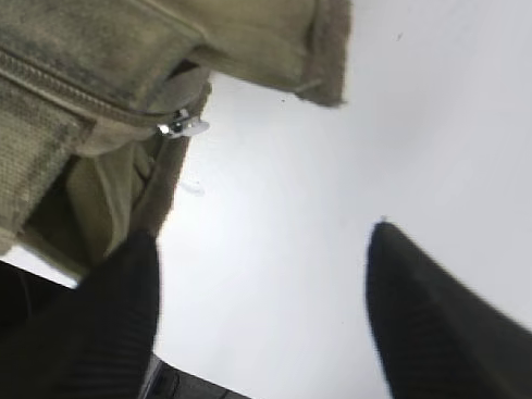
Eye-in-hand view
To point right at the bag at (x=76, y=35), I need to shift 3.6 centimeters to the left and 5.3 centimeters up.
